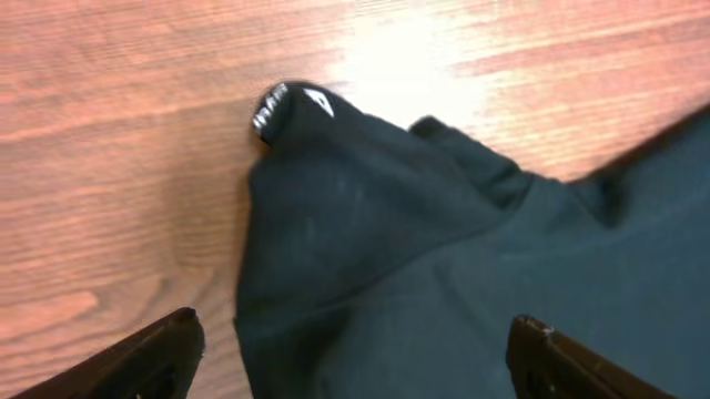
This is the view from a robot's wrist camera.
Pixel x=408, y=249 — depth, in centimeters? 20.2 centimeters.
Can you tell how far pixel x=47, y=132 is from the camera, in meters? 0.191 meters.
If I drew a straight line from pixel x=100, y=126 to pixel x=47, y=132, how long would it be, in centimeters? 2.7 centimeters.
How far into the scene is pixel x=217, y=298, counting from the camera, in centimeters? 20.9 centimeters.
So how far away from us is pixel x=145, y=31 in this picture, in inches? 7.5 inches.
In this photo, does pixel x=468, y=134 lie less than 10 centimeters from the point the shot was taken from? Nope.
